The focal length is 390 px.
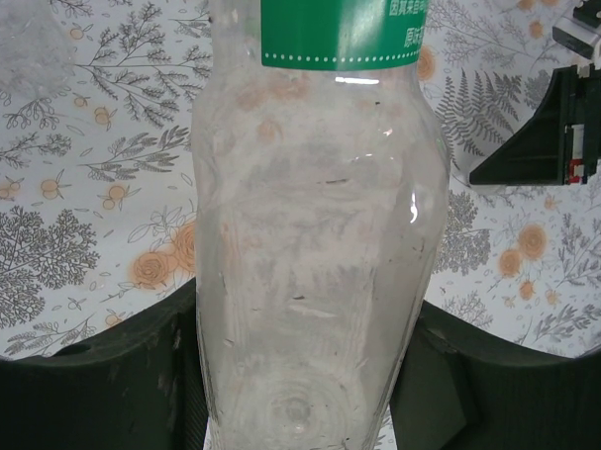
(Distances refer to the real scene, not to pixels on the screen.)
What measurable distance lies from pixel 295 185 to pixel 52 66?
0.309 m

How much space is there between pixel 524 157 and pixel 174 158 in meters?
0.317

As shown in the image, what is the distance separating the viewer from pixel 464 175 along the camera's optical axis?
0.417 m

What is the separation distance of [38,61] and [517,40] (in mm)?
488

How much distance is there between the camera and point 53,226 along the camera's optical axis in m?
0.292

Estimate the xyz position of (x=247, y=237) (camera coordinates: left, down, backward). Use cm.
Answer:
(1.2, 0.3, -8.8)

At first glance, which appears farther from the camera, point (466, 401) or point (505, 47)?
point (505, 47)

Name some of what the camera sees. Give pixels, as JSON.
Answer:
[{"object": "tall clear bottle", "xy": [313, 237]}]

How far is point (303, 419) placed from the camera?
0.320 feet

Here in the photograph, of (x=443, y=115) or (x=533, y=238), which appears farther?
(x=533, y=238)

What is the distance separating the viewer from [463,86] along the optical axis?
422 millimetres

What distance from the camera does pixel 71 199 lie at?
297mm

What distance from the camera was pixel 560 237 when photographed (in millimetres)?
455

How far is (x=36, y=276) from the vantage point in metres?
0.286

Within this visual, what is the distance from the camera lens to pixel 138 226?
311 millimetres

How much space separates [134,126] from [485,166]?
32.7 centimetres

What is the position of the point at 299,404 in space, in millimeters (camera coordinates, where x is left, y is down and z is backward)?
(0, 45, -97)

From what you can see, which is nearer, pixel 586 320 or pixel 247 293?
pixel 247 293
